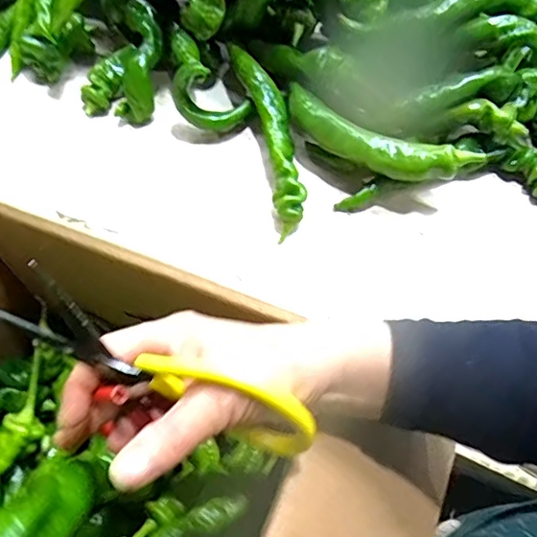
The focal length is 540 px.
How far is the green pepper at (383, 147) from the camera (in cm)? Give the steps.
Edge pixels: (288, 93), (482, 165)
True size: about 19.8 cm
Size in the image = sqrt((482 - 288)^2 + (165 - 93)^2) = 207 px
Depth = focal length * true size / size in the image = 540 * 19.8 / 207 = 51.7 cm
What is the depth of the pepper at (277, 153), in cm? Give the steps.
Edge pixels: (232, 42), (286, 237)
True size: about 20.5 cm
Size in the image = sqrt((286 - 232)^2 + (237 - 42)^2) = 202 px
Depth = focal length * true size / size in the image = 540 * 20.5 / 202 = 54.8 cm
